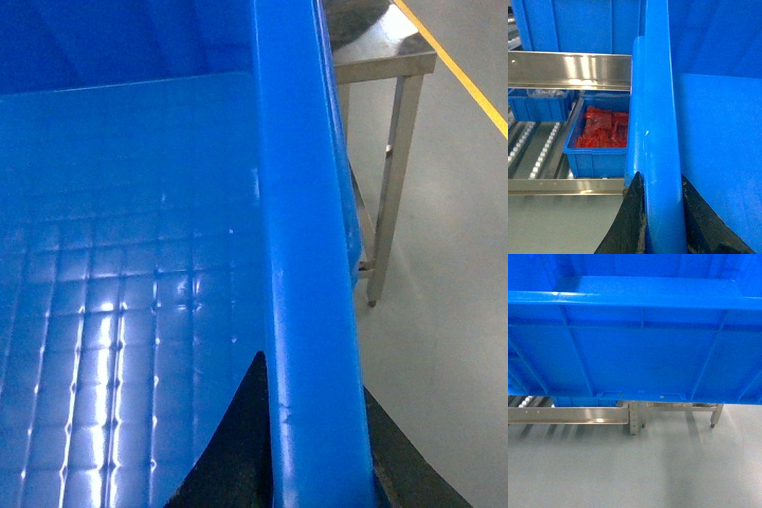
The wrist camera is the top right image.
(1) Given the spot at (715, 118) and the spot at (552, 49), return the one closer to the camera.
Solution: The spot at (715, 118)
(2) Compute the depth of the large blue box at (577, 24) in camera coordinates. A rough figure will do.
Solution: 50 centimeters
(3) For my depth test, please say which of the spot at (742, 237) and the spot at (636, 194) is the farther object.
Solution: The spot at (742, 237)
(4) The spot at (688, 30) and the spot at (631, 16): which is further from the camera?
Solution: The spot at (631, 16)
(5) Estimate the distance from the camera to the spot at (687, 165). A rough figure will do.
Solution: 24 centimeters
